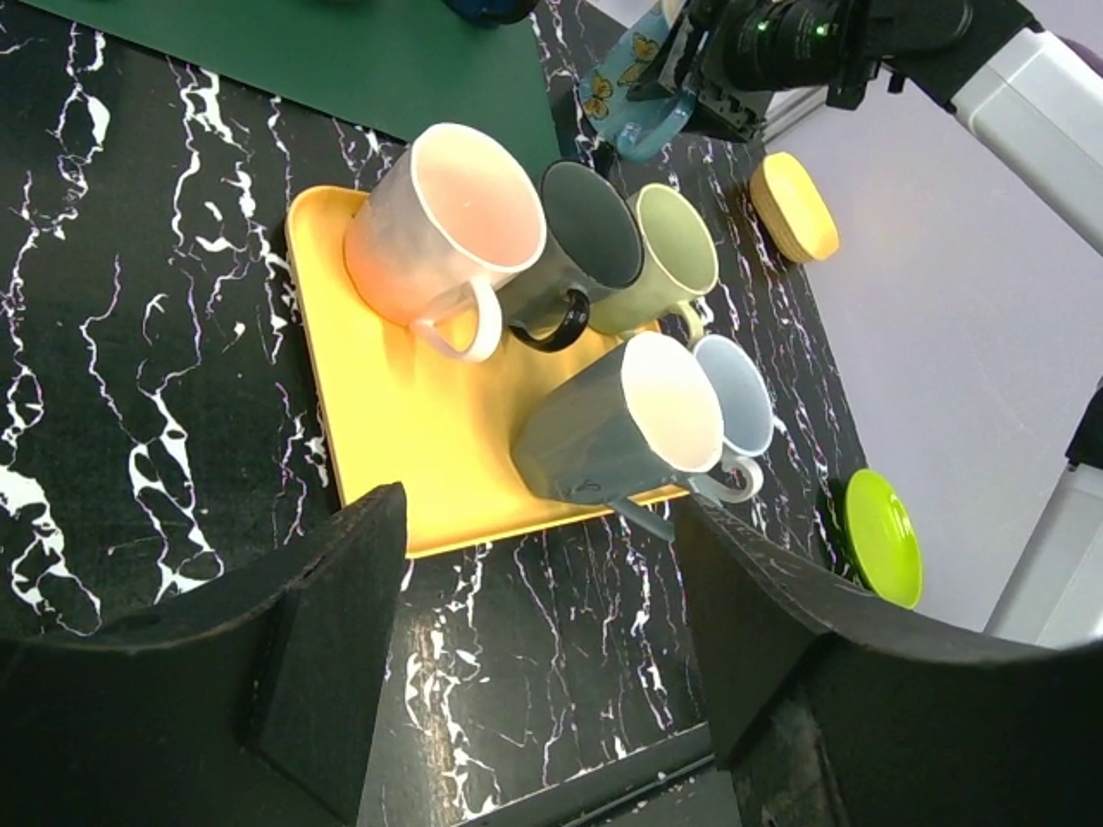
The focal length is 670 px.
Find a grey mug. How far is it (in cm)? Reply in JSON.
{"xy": [633, 426], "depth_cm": 34.1}
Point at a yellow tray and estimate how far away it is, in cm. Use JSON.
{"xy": [426, 421], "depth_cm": 39.4}
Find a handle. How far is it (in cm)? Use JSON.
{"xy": [488, 335], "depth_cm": 34.5}
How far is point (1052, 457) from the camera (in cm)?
69.6
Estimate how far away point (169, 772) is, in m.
0.059
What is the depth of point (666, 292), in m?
0.468
